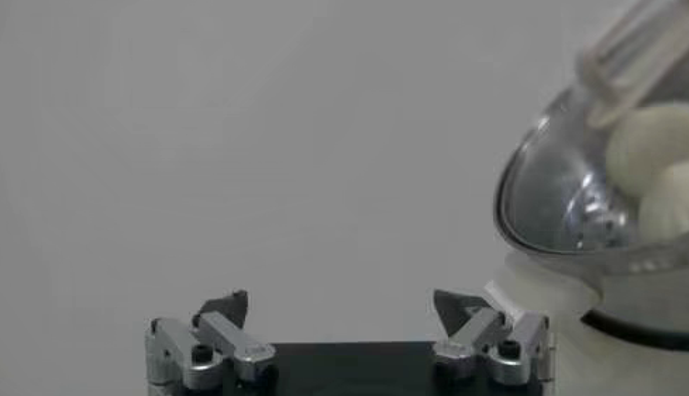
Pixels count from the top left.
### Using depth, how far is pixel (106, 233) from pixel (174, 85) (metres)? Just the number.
0.21

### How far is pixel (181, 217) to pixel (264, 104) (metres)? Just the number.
0.18

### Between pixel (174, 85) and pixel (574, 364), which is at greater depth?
pixel (174, 85)

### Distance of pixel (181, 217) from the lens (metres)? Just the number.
0.60

